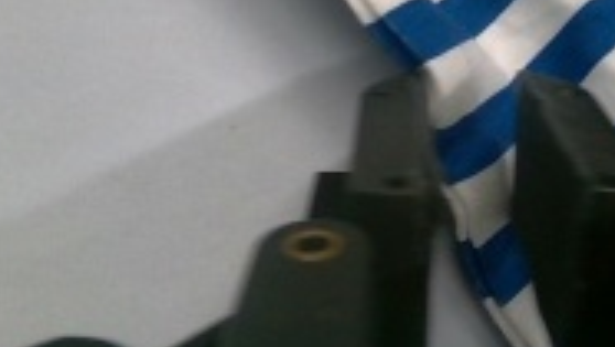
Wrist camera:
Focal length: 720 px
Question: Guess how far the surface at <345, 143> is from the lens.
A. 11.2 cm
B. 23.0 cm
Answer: A.

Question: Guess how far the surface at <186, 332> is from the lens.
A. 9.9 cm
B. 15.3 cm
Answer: A.

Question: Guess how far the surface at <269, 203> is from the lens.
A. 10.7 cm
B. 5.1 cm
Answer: A.

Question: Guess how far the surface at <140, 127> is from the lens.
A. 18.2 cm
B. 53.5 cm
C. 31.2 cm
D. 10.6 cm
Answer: D.

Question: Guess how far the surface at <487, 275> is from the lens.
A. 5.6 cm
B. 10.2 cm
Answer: B.

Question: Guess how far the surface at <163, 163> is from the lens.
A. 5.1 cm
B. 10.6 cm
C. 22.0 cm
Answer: B.

